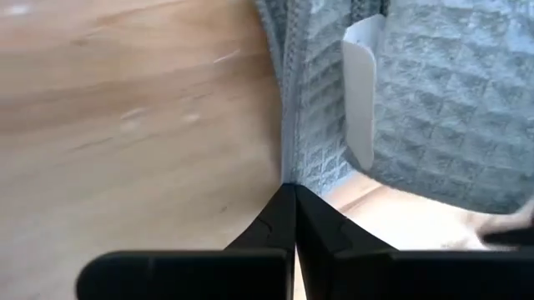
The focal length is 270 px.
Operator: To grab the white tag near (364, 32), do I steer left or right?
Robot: right
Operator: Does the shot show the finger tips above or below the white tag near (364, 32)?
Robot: below
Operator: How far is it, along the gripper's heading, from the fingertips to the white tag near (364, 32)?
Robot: ~0.6 cm
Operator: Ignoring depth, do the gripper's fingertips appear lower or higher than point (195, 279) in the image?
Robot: higher
